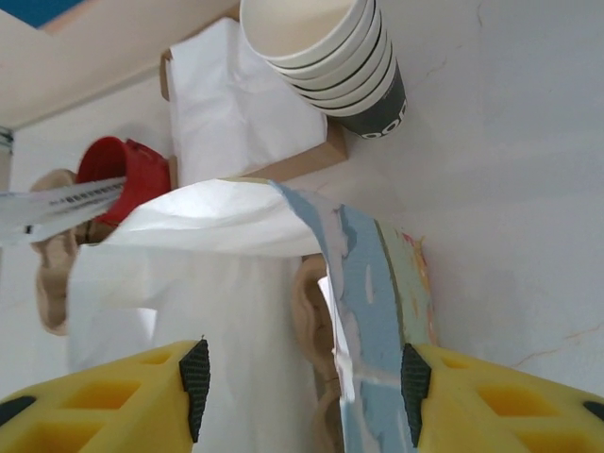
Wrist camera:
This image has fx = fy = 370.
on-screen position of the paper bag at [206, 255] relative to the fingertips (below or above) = above
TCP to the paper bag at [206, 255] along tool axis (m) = 0.15
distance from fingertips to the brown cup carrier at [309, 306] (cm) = 26
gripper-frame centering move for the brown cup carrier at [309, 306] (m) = right 0.01, then down 0.16
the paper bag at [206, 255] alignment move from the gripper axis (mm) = left 69, then down 63
